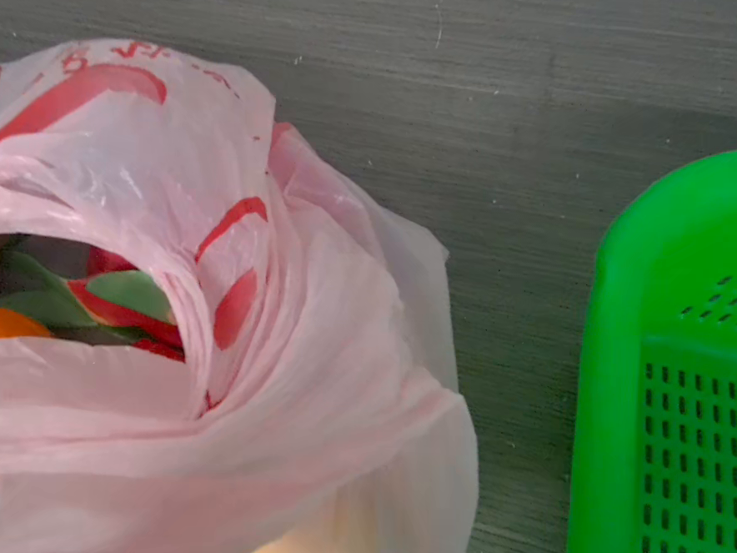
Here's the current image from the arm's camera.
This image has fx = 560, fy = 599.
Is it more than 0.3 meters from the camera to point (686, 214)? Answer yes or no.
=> no
